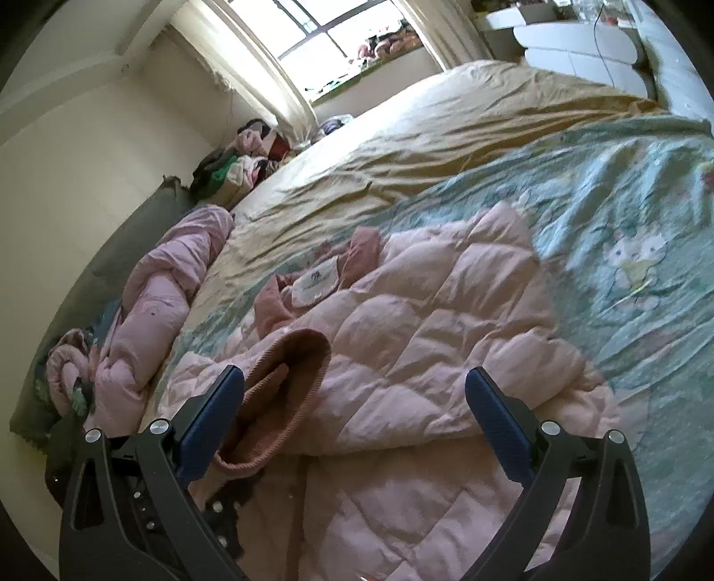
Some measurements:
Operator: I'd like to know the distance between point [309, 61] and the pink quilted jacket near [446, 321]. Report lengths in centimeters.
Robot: 326.8
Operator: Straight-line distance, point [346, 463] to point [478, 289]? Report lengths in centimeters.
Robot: 17.9
